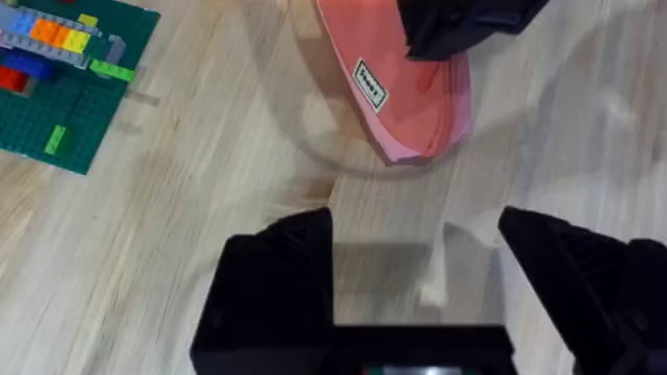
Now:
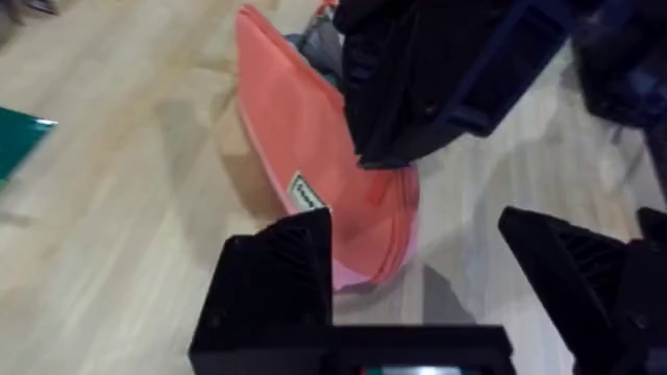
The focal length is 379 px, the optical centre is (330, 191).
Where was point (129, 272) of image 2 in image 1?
[232, 141]
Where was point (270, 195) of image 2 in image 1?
[341, 76]
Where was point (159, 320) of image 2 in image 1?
[257, 178]
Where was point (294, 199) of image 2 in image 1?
[358, 83]
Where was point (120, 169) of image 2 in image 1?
[215, 54]
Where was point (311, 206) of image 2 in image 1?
[373, 90]
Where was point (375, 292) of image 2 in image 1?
[428, 164]
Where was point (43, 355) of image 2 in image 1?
[183, 197]
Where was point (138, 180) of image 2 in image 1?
[230, 64]
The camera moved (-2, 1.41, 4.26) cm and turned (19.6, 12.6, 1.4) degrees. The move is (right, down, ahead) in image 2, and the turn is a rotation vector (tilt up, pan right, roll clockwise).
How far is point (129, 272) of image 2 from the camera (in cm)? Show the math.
Same point in image 1: (232, 141)
Lens distortion: small
Without the rotation = (232, 141) rotated by (-19.6, -12.6, -1.4) degrees = (133, 278)
Disparity in y = 278 - 272 = 6 px, too small to triangulate
Depth by eye ≈ 24.8 cm
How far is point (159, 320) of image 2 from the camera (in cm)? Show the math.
Same point in image 1: (257, 178)
Lens distortion: small
Without the rotation = (257, 178) rotated by (-19.6, -12.6, -1.4) degrees = (159, 319)
Disparity in y = 319 - 320 = -1 px, too small to triangulate
Depth by eye ≈ 23.6 cm
